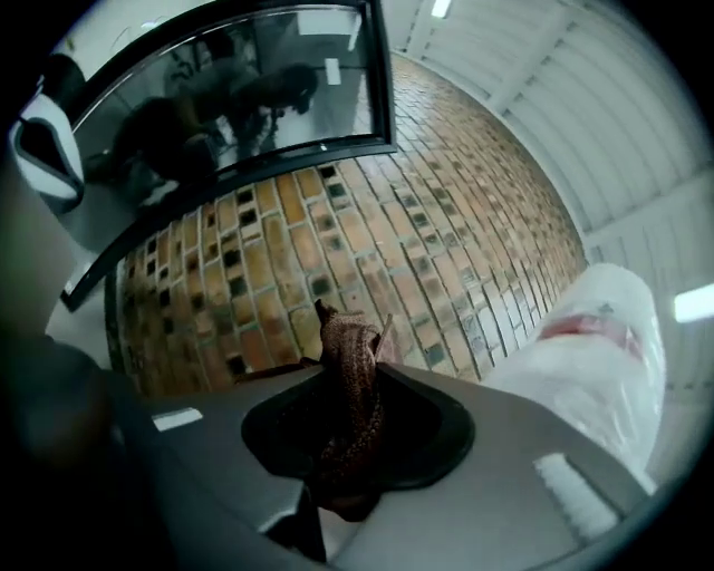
Input: For this image, is the brown cloth at (348,392) less than 1 in away from the camera? (Y/N)
Output: N
Input: Which of the spot at pixel (455,365) and the spot at pixel (513,253) is at the greater distance from the camera? Answer in a sentence.
Output: The spot at pixel (513,253) is farther.
Input: What is the Euclidean distance between the brown cloth at (348,392) and the spot at pixel (348,302) (inches)? Tell me briefly.
Output: Looks like 10.9 in.
Input: Between the spot at pixel (260,162) and the spot at pixel (398,321), how far is it (inches)? Tell me briefly.
Output: approx 16.2 in
